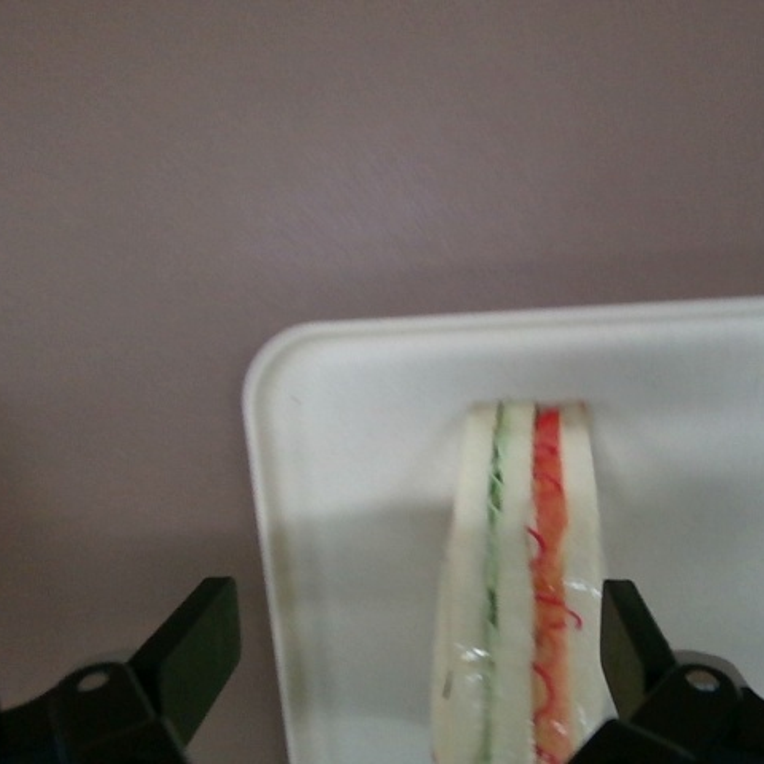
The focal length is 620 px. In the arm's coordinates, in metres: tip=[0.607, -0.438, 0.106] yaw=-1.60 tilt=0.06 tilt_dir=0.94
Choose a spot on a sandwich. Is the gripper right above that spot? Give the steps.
Sandwich: pixel (522, 591)
Going straight down, the gripper lands at: (452, 482)
Gap right in the picture ≈ 0.027 m
Gap up in the picture ≈ -0.012 m
Picture right, in the arm's axes = (cos(yaw), sin(yaw)) = (cos(-1.60), sin(-1.60)) = (-0.029, -1.000)
Picture up, in the arm's axes = (-sin(yaw), cos(yaw)) = (1.000, -0.029)
Move = gap right * picture right + gap up * picture up = 0.027 * (-0.029, -1.000) + (-0.012) * (1.000, -0.029) = (-0.013, -0.027) m
Goal = tip + move = (0.607, -0.438) + (-0.013, -0.027) = (0.594, -0.465) m
Length of the move = sqrt((-0.013)^2 + (-0.027)^2) = 0.030 m
Lined up (within 0.02 m)? 0.030 >= 0.02, so no
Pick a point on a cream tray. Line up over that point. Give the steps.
Cream tray: pixel (752, 478)
Going straight down, the gripper lands at: (452, 482)
Gap right in the picture ≈ 0.126 m
Gap up in the picture ≈ 0.001 m
Picture right, in the arm's axes = (cos(yaw), sin(yaw)) = (cos(-1.60), sin(-1.60)) = (-0.029, -1.000)
Picture up, in the arm's axes = (-sin(yaw), cos(yaw)) = (1.000, -0.029)
Move = gap right * picture right + gap up * picture up = 0.126 * (-0.029, -1.000) + 0.001 * (1.000, -0.029) = (-0.003, -0.126) m
Goal = tip + move = (0.607, -0.438) + (-0.003, -0.126) = (0.604, -0.564) m
Length of the move = sqrt((-0.003)^2 + (-0.126)^2) = 0.126 m
Already lined up (within 0.02 m)? 0.126 >= 0.02, so no
